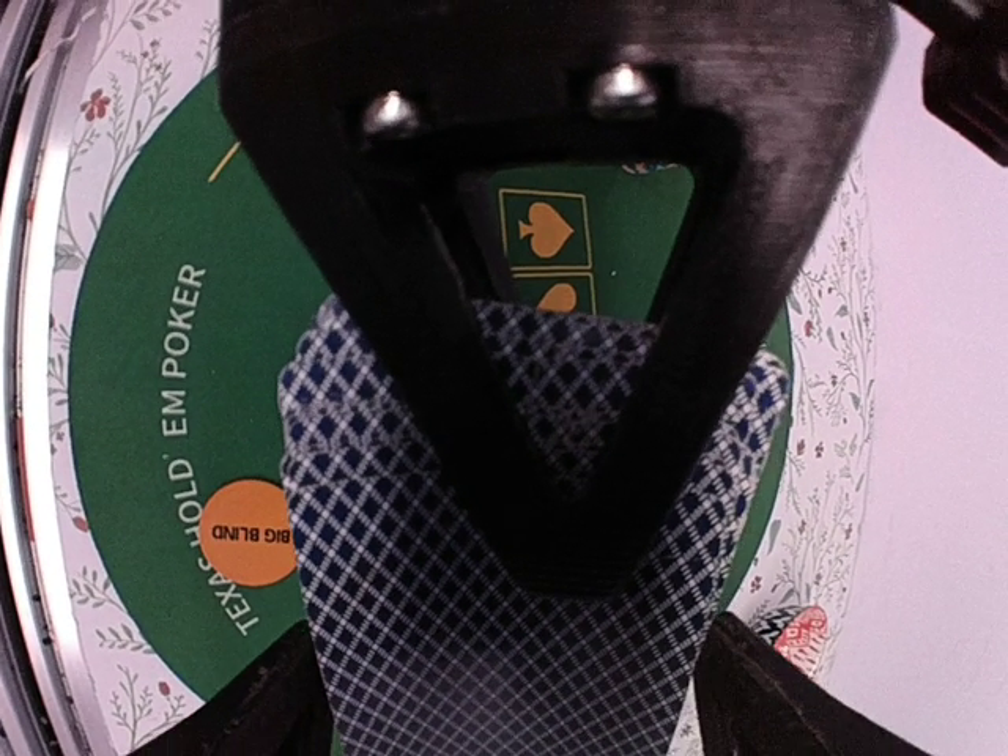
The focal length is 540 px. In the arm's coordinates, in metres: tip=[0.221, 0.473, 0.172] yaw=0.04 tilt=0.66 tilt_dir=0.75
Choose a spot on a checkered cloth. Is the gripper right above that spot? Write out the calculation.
Checkered cloth: pixel (446, 662)
Where the gripper would land: (332, 487)
Error right in the image ≈ -0.019 m, after correcting for the viewing angle (in raw pixels, the point is right of the landing spot)
Error up in the image ≈ 0.009 m, after correcting for the viewing angle (in raw pixels, the point is below the landing spot)
Image right, in the arm's axes = (cos(yaw), sin(yaw)) = (cos(0.04), sin(0.04)) = (0.999, 0.040)
Image up, in the arm's axes = (-sin(yaw), cos(yaw)) = (-0.040, 0.999)
Move = error right × image right + error up × image up = -0.019 × (0.999, 0.040) + 0.009 × (-0.040, 0.999) = (-0.019, 0.008) m
Goal = tip + move = (0.221, 0.473) + (-0.019, 0.008) = (0.202, 0.481) m
Length of the move = √((-0.019)² + 0.008²) = 0.021 m
Lined up (within 0.02 m)? 0.021 ≥ 0.02, so no
